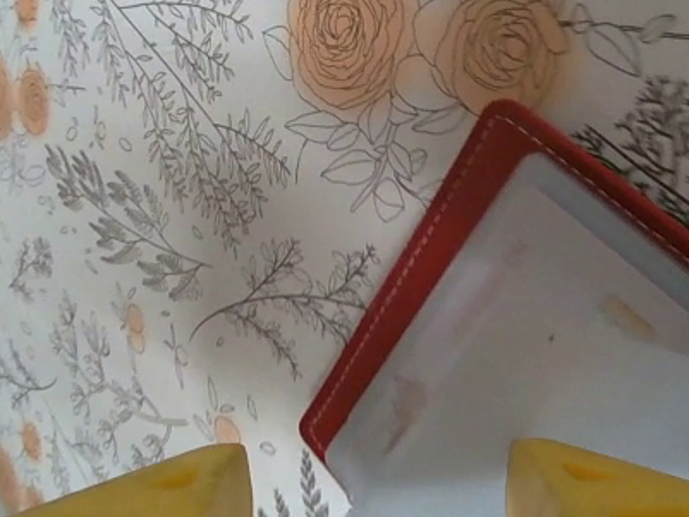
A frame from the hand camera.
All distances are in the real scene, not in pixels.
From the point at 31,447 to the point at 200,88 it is 22.6 cm.
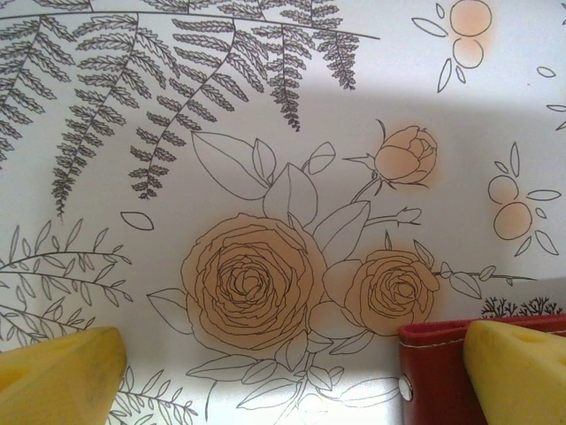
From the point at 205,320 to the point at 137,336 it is 1.9 cm.
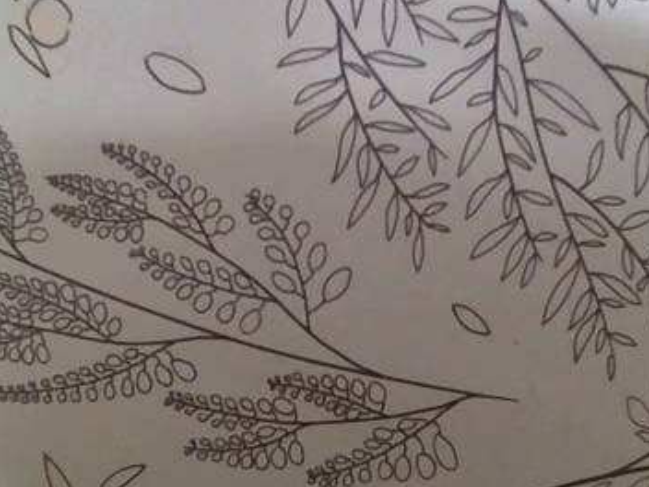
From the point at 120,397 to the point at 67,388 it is 0.7 cm.
